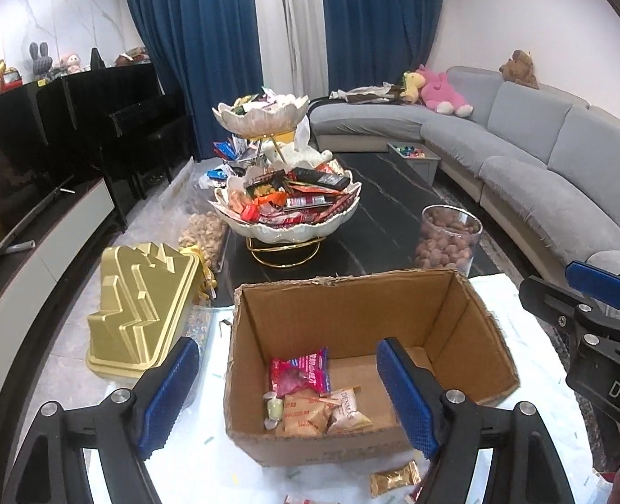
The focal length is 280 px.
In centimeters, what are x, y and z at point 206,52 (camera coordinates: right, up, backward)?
(-84.9, 176.1, -182.8)

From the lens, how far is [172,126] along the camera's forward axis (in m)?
1.773

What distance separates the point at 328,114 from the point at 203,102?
121.8 centimetres

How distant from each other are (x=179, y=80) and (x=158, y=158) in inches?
38.02

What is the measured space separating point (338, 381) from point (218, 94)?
250.7cm

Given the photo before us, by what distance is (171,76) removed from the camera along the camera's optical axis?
77.94 inches

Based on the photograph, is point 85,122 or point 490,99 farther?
point 490,99

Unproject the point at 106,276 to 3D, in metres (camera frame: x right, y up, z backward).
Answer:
(-0.228, -0.025, -0.251)

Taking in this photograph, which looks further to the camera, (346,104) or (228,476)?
(346,104)

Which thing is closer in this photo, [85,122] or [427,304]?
[427,304]

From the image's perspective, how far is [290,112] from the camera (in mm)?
465

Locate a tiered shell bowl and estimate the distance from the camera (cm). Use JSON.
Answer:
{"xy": [287, 233], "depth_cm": 43.4}

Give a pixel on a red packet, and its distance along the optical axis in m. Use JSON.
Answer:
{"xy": [300, 369], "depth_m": 0.305}

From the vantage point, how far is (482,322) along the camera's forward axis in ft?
0.737

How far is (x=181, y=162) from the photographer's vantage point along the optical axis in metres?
2.067

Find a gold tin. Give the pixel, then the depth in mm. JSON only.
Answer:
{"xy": [142, 308], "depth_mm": 267}

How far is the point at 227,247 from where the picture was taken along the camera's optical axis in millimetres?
580

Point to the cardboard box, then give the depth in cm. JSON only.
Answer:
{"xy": [350, 308], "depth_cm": 29.0}

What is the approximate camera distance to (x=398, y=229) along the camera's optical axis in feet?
1.991

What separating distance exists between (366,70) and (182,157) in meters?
1.843

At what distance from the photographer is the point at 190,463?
0.235 m
